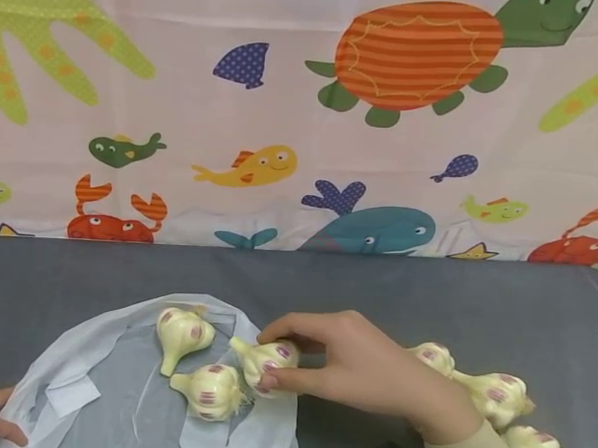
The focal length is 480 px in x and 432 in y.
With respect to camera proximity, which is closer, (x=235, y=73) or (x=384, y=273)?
(x=235, y=73)

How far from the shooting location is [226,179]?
0.54 meters

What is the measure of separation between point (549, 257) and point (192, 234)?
49.3 cm

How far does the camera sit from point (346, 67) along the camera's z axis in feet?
1.51

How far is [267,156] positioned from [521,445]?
397 mm

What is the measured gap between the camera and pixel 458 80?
489 millimetres

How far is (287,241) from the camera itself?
0.64 metres

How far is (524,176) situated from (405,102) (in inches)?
7.69

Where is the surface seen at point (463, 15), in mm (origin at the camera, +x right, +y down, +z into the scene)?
(135, -193, 442)

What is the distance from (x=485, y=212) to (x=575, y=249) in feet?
0.55

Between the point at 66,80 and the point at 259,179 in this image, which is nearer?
the point at 66,80

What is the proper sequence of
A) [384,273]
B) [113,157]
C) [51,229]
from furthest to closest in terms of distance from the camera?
[384,273] > [51,229] > [113,157]

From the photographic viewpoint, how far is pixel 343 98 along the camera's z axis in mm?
483

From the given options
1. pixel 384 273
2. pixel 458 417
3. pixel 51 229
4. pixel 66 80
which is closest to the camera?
pixel 458 417

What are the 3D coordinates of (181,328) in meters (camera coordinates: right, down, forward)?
(-0.121, 0.119, 0.473)

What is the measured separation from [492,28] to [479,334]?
1.216 feet

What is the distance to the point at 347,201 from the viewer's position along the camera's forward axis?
1.947 ft

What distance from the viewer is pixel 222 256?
617mm

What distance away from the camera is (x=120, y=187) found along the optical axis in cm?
54.2

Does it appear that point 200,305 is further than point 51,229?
No

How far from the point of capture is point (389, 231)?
646 mm

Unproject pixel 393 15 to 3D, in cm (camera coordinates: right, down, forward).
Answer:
(7.6, -19.0, 42.7)

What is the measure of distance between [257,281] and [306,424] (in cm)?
19.8
